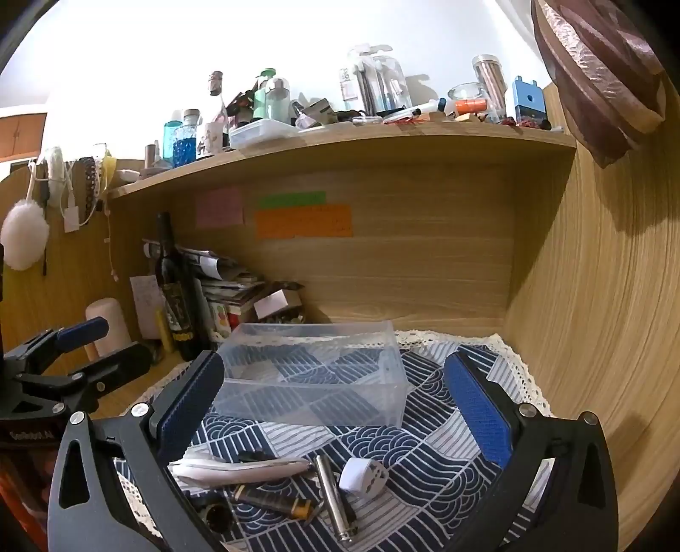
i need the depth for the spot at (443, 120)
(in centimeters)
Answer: about 21 centimeters
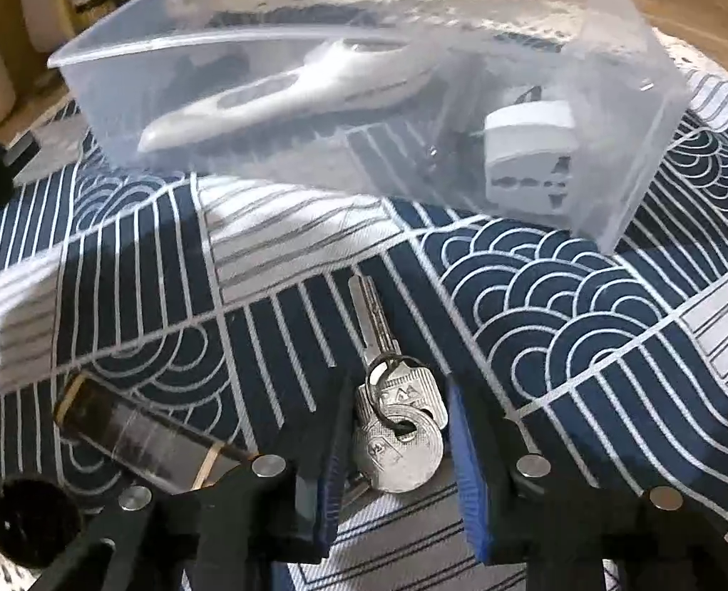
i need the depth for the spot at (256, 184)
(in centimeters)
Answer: about 18 centimeters
